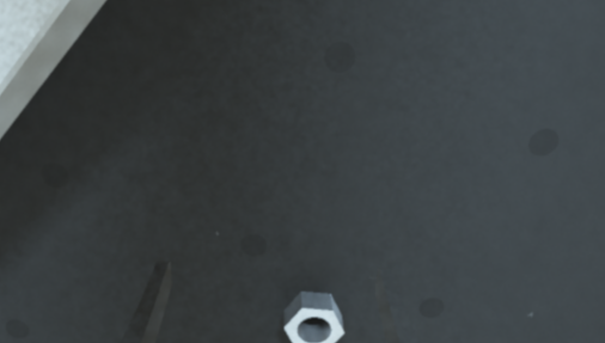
Depth-wise, of the nut at (x=313, y=332) and the spot at pixel (x=319, y=86), the nearer is the spot at pixel (x=319, y=86).
The camera's distance to the spot at pixel (x=321, y=59) comes out to 10.7cm.
Seen from the camera, the spot at pixel (x=4, y=194) lies at a depth of 11.6cm.
